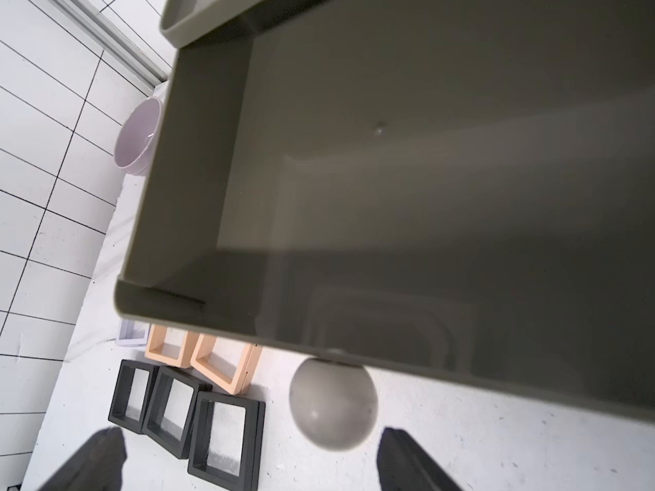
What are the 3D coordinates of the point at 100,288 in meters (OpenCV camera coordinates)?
(-0.372, 0.066, 0.499)

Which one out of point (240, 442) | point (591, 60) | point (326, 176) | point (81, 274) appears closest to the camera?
point (591, 60)

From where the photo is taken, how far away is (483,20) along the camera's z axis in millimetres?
147

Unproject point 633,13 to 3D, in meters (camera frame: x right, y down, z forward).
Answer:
(0.089, -0.065, 0.129)

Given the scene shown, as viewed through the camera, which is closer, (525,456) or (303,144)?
(303,144)

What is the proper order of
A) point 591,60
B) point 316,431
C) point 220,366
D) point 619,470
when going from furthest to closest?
point 220,366 → point 619,470 → point 591,60 → point 316,431

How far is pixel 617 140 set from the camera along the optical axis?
0.125 m

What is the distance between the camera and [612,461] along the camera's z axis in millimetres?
221

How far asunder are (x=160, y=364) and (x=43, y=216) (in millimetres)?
323

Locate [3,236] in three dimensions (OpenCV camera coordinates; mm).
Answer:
(-485, -13, 427)

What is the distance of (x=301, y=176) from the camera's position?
175 mm

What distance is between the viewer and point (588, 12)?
134mm

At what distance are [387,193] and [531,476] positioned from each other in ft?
0.619

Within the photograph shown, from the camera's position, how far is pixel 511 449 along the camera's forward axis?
238 mm

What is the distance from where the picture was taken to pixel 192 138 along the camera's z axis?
176 millimetres

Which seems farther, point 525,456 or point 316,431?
point 525,456

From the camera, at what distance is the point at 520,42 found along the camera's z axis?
0.140 meters

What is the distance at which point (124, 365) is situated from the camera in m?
0.391

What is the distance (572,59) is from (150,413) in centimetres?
41.6

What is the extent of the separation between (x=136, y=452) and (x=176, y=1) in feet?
1.381

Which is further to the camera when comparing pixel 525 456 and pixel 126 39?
pixel 126 39

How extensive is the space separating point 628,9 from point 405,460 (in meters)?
0.142

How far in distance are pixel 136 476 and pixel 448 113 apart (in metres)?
0.442
